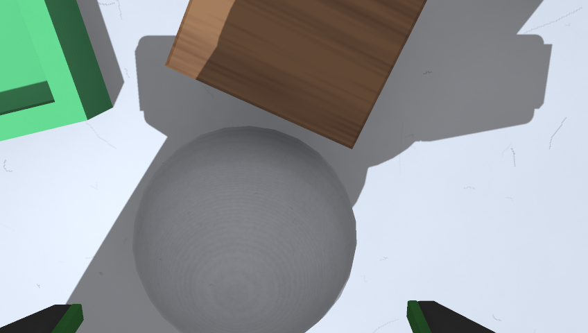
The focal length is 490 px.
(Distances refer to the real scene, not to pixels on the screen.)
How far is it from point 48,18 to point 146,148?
5.4 cm

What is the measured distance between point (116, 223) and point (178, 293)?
74 millimetres

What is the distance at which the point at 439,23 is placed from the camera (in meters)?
0.166

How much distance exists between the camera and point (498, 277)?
194 mm

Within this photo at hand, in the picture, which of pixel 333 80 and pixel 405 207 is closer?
pixel 333 80

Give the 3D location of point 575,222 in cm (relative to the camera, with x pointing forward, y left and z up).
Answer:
(18.8, -10.8, -2.1)

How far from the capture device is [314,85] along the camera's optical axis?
118 millimetres

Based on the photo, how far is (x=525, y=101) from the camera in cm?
17.4

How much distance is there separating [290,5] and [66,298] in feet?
0.490

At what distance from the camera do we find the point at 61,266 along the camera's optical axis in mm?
189

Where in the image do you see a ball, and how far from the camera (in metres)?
(244,234), 0.118 metres

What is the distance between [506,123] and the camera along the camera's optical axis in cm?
17.6

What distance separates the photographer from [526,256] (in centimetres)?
19.2

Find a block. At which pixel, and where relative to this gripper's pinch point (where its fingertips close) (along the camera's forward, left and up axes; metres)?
[297,55], offset (0.000, -0.012, 0.060)

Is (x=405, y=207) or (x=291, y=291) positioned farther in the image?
(x=405, y=207)

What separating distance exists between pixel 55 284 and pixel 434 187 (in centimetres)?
15.1

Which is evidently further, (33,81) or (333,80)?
(33,81)

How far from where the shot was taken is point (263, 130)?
0.142m

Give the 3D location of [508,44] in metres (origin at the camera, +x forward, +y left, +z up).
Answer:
(0.169, -0.074, 0.042)
